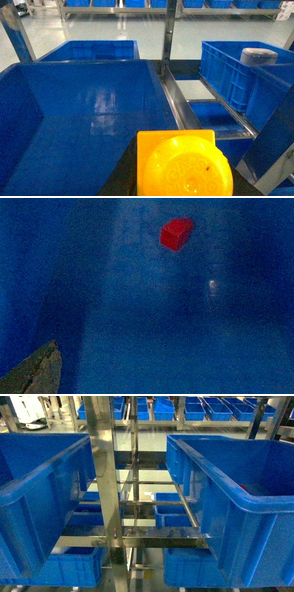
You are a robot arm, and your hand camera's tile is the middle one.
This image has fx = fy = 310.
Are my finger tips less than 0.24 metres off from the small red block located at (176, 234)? No.
